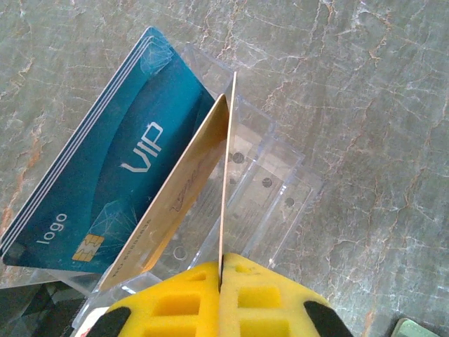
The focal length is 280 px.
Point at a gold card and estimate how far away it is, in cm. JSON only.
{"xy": [147, 242], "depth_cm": 11.8}
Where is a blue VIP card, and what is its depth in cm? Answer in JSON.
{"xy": [81, 213], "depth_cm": 9.6}
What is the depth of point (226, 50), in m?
0.211
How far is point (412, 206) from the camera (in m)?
0.205
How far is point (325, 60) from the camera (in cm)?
21.3
